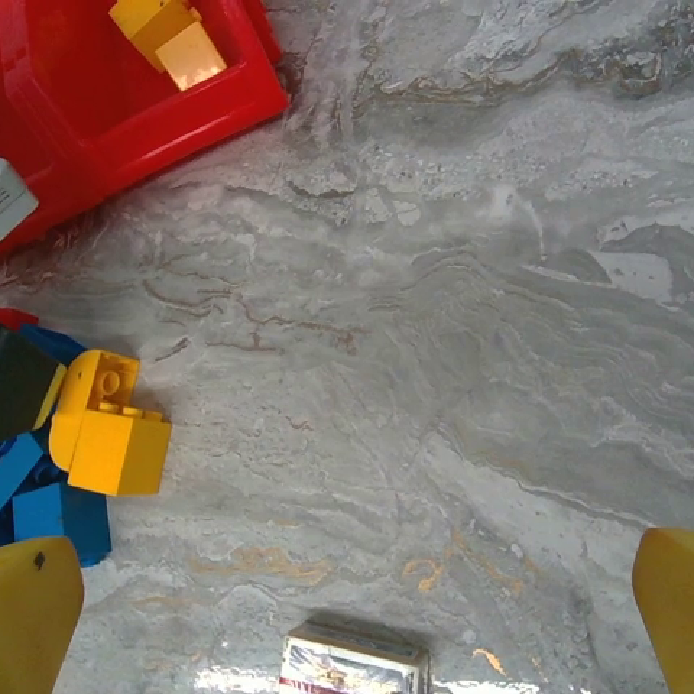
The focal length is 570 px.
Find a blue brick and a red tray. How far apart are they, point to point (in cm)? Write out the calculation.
Blue brick: pixel (55, 509), depth ≈ 28.0 cm
Red tray: pixel (36, 83), depth ≈ 28.2 cm
Offset in the image plane ≈ 21.5 cm
Depth offset = 28.2 - 28.0 = 0.2 cm
Straight-line distance = sqrt(offset in the image plane^2 + depth offset^2) = sqrt(21.5^2 + 0.2^2) = 21.5 cm
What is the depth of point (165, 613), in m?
0.28
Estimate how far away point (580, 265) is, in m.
0.25
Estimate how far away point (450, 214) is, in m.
0.28
